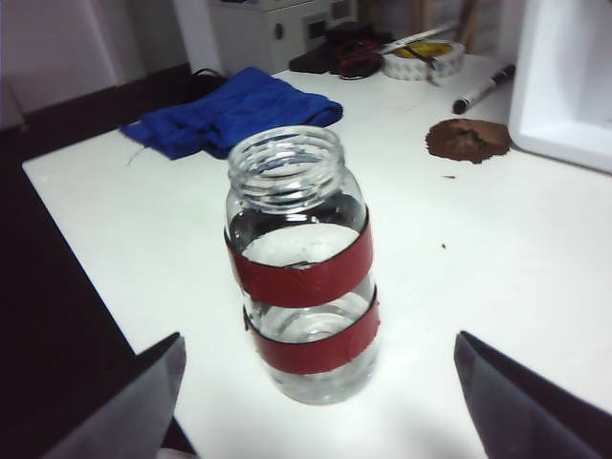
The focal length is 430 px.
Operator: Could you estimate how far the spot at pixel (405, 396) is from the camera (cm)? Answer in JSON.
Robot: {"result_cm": 22.2}
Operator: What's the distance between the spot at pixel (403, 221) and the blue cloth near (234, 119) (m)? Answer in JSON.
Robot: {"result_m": 0.221}
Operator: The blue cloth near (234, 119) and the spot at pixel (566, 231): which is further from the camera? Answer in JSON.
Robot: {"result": "blue cloth near (234, 119)"}
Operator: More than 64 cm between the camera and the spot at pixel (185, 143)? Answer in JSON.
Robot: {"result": false}
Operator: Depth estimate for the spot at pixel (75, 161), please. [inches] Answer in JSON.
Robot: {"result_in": 20.6}
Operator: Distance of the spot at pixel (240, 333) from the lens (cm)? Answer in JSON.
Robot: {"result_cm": 27.0}
